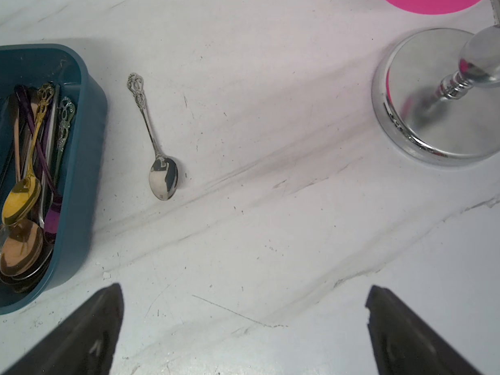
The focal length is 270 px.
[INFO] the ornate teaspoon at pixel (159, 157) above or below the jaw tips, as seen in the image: above
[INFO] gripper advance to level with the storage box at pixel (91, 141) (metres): 0.201
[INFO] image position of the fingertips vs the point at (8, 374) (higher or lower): higher
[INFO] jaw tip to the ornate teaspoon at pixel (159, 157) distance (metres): 0.241
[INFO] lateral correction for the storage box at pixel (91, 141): left
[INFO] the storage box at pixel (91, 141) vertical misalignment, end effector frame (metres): 0.037 down
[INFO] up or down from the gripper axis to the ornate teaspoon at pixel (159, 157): down
